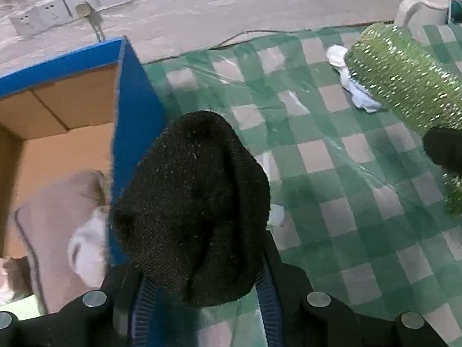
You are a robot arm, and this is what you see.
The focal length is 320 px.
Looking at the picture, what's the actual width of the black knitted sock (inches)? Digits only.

1.8

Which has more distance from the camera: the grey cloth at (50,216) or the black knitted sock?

grey cloth

